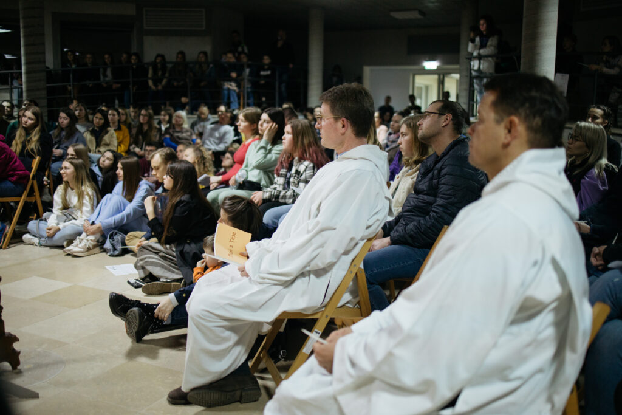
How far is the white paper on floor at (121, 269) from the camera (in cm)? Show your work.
Endpoints: (108, 270), (135, 268)
Actual size ≈ 23.0 cm
Size in the image = √((135 - 108)² + (270 - 268)²) = 27 px
Focal length ≈ 560 px
Depth = focal length · actual size / size in the image = 560 · 23.0 / 27 = 477.0 cm
